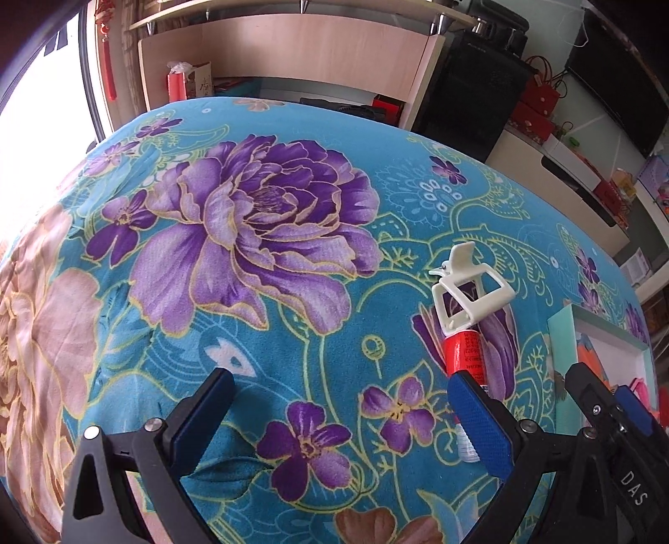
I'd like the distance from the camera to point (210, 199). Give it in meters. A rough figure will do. 0.17
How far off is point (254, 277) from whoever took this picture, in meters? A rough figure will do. 0.15
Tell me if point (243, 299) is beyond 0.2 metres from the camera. no
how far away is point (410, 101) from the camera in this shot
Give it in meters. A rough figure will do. 0.76
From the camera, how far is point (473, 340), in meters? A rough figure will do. 0.13
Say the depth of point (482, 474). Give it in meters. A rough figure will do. 0.11
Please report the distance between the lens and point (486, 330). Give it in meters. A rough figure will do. 0.16
